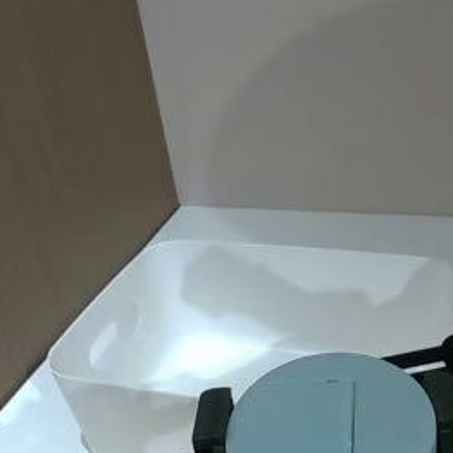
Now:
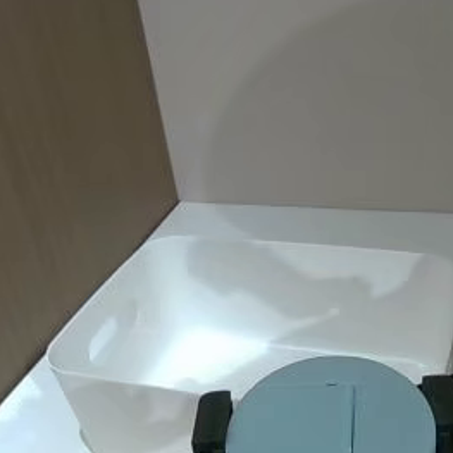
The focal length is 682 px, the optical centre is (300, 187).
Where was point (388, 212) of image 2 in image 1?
[388, 216]
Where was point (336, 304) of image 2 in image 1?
[336, 307]
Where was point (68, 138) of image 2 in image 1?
[68, 143]
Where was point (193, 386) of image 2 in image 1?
[194, 389]
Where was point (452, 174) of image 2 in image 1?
[451, 178]
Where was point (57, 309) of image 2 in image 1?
[58, 313]
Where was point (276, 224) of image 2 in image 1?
[276, 228]
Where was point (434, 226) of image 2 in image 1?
[434, 229]
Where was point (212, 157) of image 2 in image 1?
[212, 161]
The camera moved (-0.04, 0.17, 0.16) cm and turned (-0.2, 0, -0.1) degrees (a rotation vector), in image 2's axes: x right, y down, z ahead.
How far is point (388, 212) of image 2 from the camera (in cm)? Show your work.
Same point in image 1: (388, 216)
Lens distortion: small
Corrected for the turn = (388, 216) rotated by (0.2, 0, 0.1) degrees = (388, 214)
Disparity in y = 214 - 212 = 2 px, too small to triangulate
Depth ≈ 89.3 cm
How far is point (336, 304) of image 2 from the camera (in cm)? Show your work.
Same point in image 1: (336, 307)
Lens distortion: small
Corrected for the turn = (336, 307) rotated by (0.2, 0, 0.1) degrees = (336, 305)
Disparity in y = 305 - 304 = 1 px, too small to triangulate
Depth ≈ 64.5 cm
